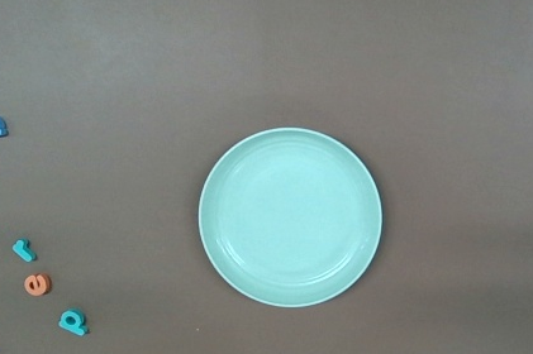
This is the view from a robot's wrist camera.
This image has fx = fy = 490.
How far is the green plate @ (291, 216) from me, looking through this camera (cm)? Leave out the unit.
55.1

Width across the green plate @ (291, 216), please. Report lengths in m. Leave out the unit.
0.201

